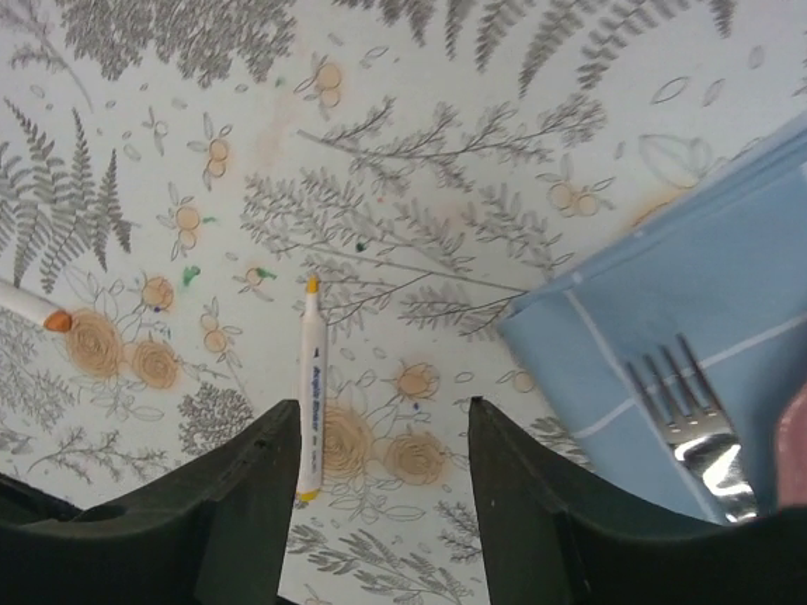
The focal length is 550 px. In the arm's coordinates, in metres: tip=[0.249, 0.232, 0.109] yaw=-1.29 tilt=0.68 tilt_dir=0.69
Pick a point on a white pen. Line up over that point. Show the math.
White pen: at (312, 400)
Going straight down, the gripper lands at: (456, 333)
Offset right in the picture ≈ -0.070 m
Offset up in the picture ≈ -0.038 m
Picture right, in the arm's axes = (cos(yaw), sin(yaw)) = (cos(-1.29), sin(-1.29)) = (0.277, -0.961)
Picture up, in the arm's axes = (-sin(yaw), cos(yaw)) = (0.961, 0.277)
Move = offset right × picture right + offset up × picture up = -0.070 × (0.277, -0.961) + (-0.038) × (0.961, 0.277) = (-0.056, 0.057) m
New position = tip + move = (0.249, 0.232) + (-0.056, 0.057) = (0.193, 0.289) m
Length of the move = √((-0.056)² + 0.057²) = 0.080 m
Lined up before moving (within 0.02 m)? 0.080 ≥ 0.02, so no
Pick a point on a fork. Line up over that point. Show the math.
Fork: at (695, 427)
Going straight down, the gripper lands at: (456, 333)
Offset right in the picture ≈ 0.096 m
Offset up in the picture ≈ -0.030 m
Picture right, in the arm's axes = (cos(yaw), sin(yaw)) = (cos(-1.29), sin(-1.29)) = (0.277, -0.961)
Picture up, in the arm's axes = (-sin(yaw), cos(yaw)) = (0.961, 0.277)
Move = offset right × picture right + offset up × picture up = 0.096 × (0.277, -0.961) + (-0.030) × (0.961, 0.277) = (-0.002, -0.101) m
New position = tip + move = (0.249, 0.232) + (-0.002, -0.101) = (0.247, 0.131) m
Length of the move = √((-0.002)² + (-0.101)²) = 0.101 m
Lined up before moving (within 0.02 m)? 0.101 ≥ 0.02, so no
